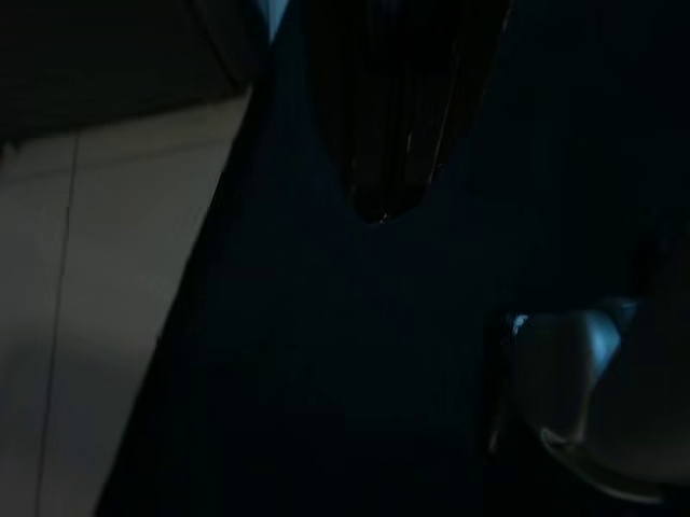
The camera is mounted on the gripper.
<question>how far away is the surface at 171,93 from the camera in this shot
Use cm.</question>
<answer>82.6 centimeters, roughly.</answer>
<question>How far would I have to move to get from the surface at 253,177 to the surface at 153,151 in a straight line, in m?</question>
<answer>The distance is about 0.223 meters.</answer>
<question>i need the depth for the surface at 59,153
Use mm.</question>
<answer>Roughly 861 millimeters.</answer>
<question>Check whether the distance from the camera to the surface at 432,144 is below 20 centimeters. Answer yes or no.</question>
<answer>yes</answer>
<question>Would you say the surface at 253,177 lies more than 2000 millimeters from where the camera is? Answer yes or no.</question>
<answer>no</answer>
